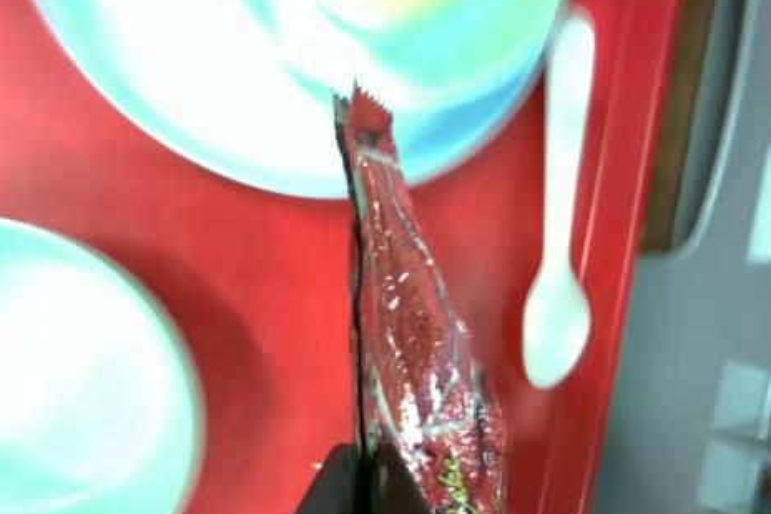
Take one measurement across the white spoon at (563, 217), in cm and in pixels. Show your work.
True span ≈ 15.6 cm
Endpoints: (552, 385), (577, 14)
Apparent span = sqrt((577 - 552)^2 + (385 - 14)^2) = 372 px
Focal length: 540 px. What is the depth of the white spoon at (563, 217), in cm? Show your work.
Depth = focal length * true span / apparent span = 540 * 15.6 / 372 = 22.6 cm
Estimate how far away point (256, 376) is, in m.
0.21
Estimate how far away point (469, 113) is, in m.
0.21
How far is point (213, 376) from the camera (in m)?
0.20
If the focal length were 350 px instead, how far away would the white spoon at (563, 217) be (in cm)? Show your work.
Depth = focal length * true span / apparent span = 350 * 15.6 / 372 = 14.7 cm
